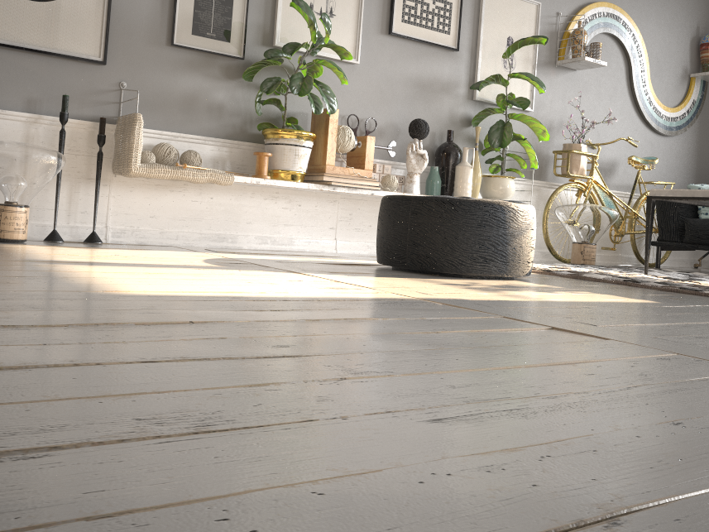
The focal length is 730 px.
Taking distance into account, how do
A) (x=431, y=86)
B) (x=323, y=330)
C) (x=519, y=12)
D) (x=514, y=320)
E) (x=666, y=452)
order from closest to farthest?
1. (x=666, y=452)
2. (x=323, y=330)
3. (x=514, y=320)
4. (x=431, y=86)
5. (x=519, y=12)

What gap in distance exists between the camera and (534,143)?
535 centimetres

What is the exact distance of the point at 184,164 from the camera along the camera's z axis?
11.6 ft

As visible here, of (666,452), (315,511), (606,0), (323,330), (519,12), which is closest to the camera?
(315,511)

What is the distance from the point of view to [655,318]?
208 cm

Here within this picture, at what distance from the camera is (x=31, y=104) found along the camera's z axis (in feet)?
11.2

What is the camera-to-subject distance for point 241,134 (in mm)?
4045

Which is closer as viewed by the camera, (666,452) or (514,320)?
(666,452)

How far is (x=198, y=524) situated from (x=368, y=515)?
13 cm

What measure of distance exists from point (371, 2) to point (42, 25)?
1966 mm

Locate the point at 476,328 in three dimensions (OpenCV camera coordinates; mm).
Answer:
(269, 135, 1625)

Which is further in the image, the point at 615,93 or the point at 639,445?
the point at 615,93

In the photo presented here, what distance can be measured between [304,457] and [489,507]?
0.59 feet

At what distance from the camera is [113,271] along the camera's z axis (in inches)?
88.9

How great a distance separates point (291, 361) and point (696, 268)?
20.4 ft

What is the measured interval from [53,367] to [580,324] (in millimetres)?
1279

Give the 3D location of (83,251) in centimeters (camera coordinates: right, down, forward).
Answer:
(-109, -6, 296)

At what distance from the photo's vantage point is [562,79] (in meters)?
5.46

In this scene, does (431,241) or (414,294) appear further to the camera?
(431,241)

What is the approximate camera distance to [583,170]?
5.31 meters

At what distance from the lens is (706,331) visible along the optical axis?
1.89 meters

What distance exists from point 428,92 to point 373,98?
448 millimetres

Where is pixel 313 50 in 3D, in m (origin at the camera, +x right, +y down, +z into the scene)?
(-0.22, -1.17, 3.88)
